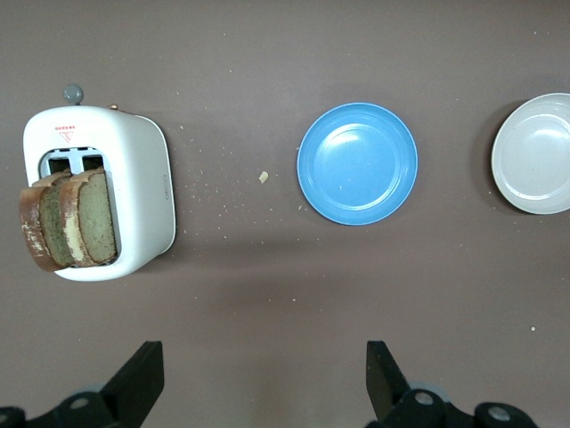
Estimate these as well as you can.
[request] In gripper-forward terms, how far away is the toaster from the tips (centimetres)? Format: JSON
[reply] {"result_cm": 26.3}
[request] In the tool frame, what's the up-or-down component of the offset to the toaster from the tool axis (centimetres)? Format: JSON Use signs: + is up.
[reply] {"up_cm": 13.5}
[request] Robot, is the bread slice at column 84, row 196 under 60 cm from your finger tips? Format: JSON
[reply] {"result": true}
[request] quick check: the toaster left or right of the tool tip
Format: JSON
[reply] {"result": "left"}
